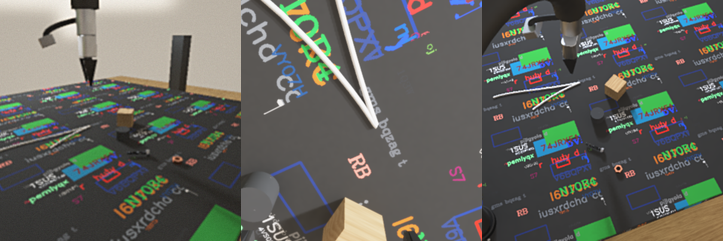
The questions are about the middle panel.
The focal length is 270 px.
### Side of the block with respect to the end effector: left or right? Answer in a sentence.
The side of the gripper that the block is on is the right.

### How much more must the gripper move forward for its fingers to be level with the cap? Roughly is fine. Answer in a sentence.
The approach-axis offset between the TCP and the cap is 0.12 metres.

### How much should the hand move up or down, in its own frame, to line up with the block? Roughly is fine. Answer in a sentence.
The vertical component of the block's offset from the gripper axis, in the wrist image, is 0.09 metres down.

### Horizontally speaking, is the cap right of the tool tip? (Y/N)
N

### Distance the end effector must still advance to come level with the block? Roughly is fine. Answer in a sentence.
Projected onto the approach axis, the distance from the fingertips to the block comes to 0.10 metres.

